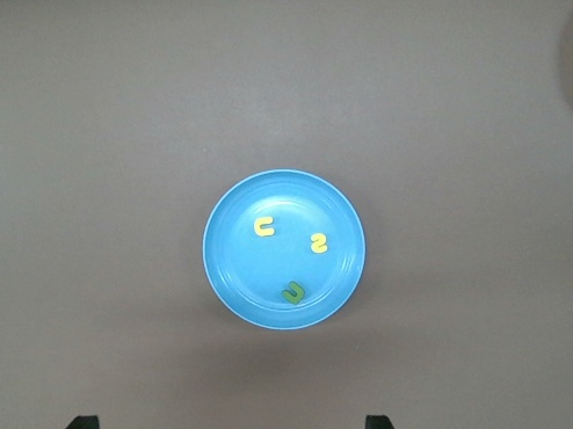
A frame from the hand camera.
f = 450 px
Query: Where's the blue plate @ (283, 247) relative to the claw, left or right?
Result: right
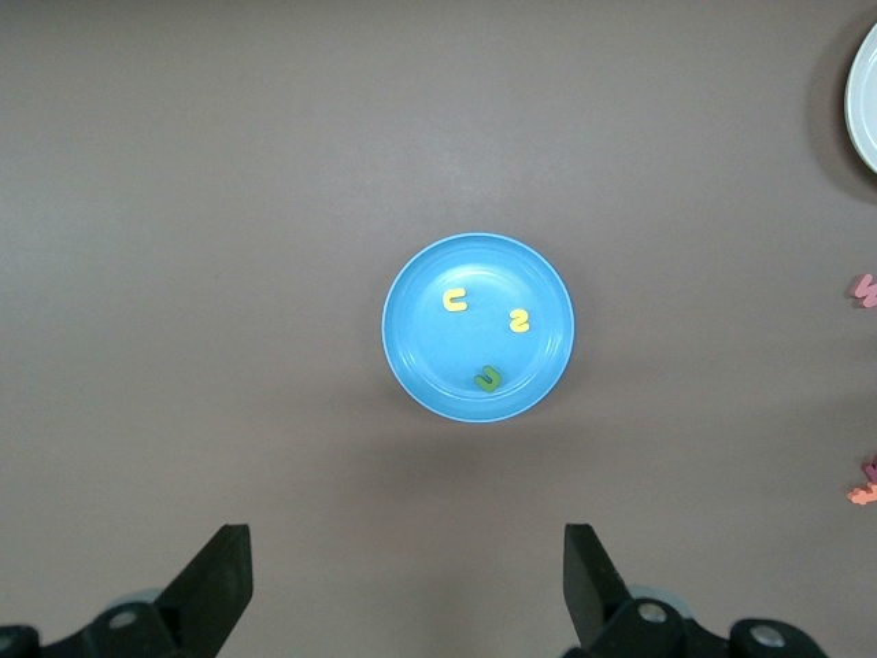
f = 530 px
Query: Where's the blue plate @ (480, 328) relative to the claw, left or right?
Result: right
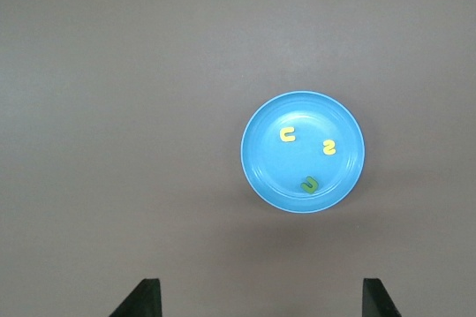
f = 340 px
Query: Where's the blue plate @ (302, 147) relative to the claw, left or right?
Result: right
